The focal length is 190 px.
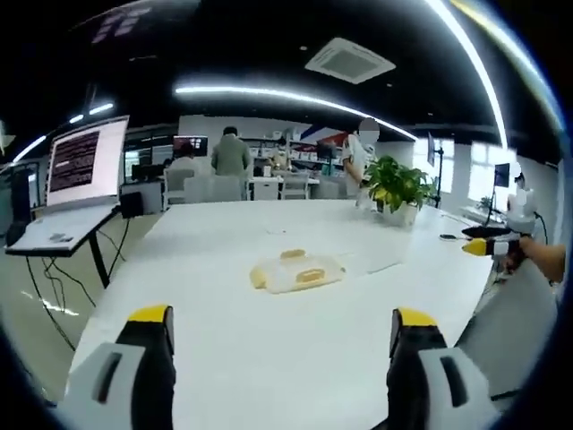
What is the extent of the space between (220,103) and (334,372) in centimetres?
577.1

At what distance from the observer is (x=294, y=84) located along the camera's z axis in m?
3.207

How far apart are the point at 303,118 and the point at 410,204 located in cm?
578.5

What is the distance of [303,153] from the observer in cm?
557.0

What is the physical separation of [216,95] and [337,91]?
2931 mm

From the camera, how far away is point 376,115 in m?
4.245

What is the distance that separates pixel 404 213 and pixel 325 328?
2.401ft

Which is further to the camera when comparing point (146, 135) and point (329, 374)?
point (146, 135)

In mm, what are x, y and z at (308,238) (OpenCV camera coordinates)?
(80, 52, 599)

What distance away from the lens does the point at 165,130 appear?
422.6 centimetres

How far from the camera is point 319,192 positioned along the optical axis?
2953mm

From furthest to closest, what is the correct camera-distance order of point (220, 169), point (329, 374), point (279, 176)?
point (279, 176), point (220, 169), point (329, 374)

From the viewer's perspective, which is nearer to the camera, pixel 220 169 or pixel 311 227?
pixel 311 227

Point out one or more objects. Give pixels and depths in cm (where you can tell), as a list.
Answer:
- person [231,155]: 239.2 cm
- container [296,270]

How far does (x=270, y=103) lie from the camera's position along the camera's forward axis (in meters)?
4.594

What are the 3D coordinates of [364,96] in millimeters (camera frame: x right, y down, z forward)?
(1831, -2828, 3265)

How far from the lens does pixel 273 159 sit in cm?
443.7

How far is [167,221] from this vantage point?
0.703m
